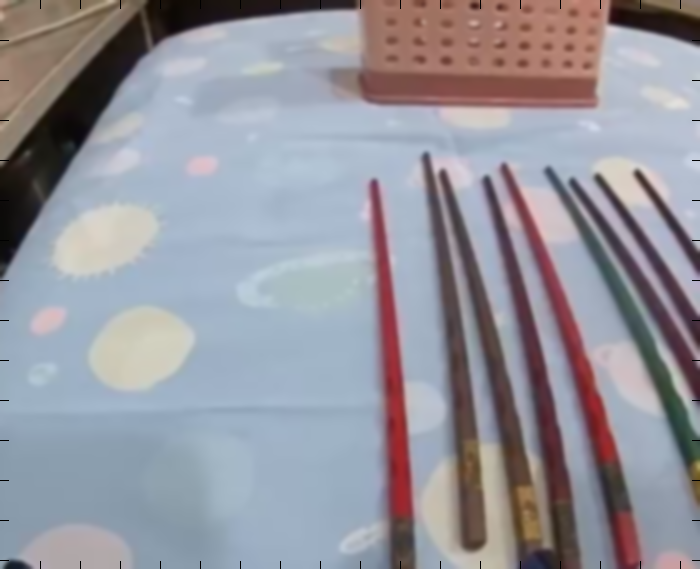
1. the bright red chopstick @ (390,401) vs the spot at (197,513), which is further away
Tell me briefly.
Looks like the bright red chopstick @ (390,401).
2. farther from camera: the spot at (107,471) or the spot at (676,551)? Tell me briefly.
That's the spot at (107,471).
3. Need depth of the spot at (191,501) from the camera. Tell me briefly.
The depth is 7.3 in.
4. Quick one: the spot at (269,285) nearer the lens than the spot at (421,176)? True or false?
true
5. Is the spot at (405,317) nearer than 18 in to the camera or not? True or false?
true
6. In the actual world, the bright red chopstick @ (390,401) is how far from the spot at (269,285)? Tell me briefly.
roughly 3.3 in
